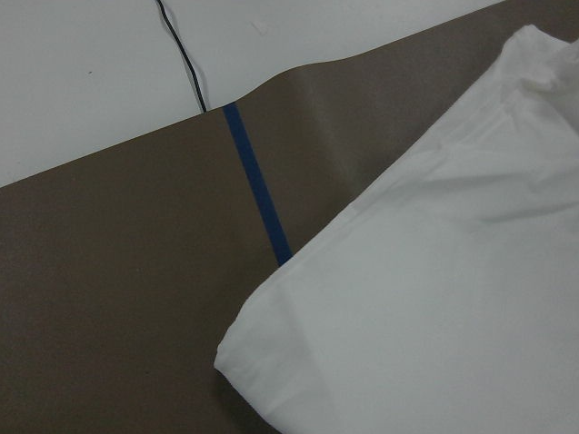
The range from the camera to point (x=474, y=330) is 23.7cm.
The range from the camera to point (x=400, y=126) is 28.5cm.
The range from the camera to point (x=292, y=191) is 27.8cm.
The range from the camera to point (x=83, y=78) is 45.8cm.
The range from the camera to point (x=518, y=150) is 27.0cm.
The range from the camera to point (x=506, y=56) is 29.4cm.
